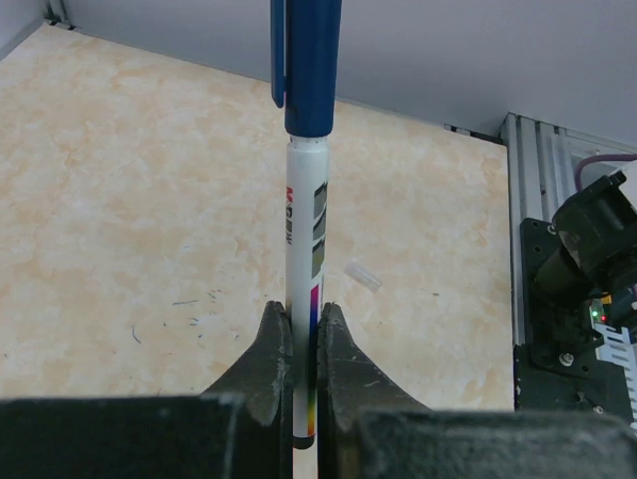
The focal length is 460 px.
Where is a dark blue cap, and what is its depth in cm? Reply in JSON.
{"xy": [303, 75], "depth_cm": 9.2}
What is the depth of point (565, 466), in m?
0.031
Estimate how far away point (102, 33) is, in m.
0.746
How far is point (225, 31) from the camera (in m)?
0.693
